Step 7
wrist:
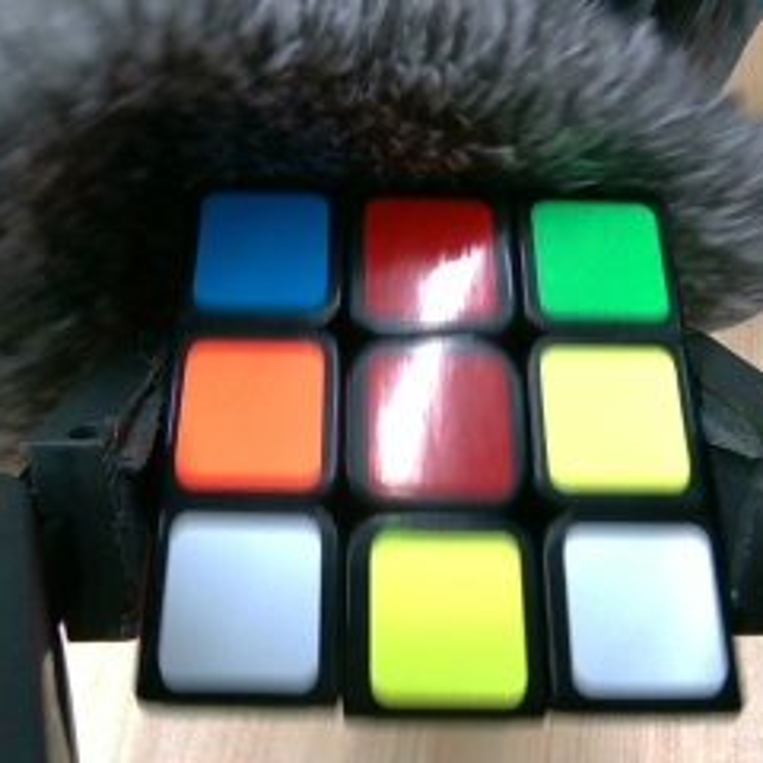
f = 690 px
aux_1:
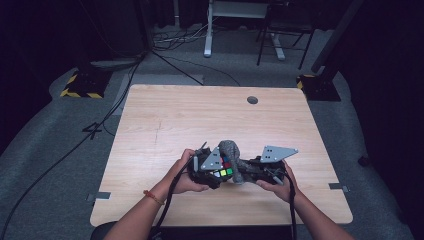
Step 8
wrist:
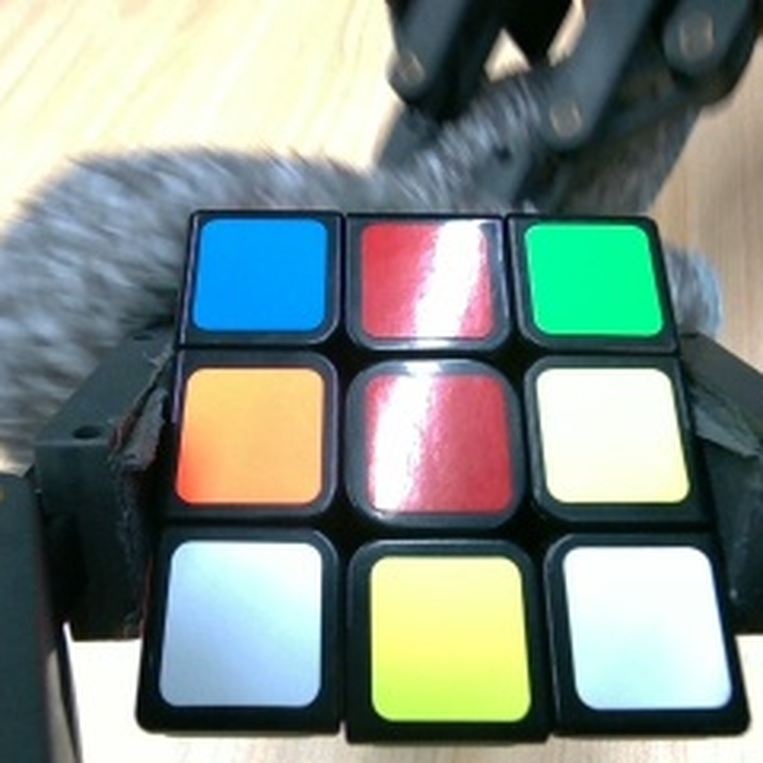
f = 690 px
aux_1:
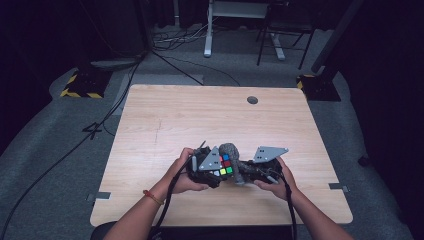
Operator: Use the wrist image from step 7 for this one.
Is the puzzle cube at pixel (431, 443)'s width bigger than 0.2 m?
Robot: No
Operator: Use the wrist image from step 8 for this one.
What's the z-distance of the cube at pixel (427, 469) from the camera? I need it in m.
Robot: About 0.081 m
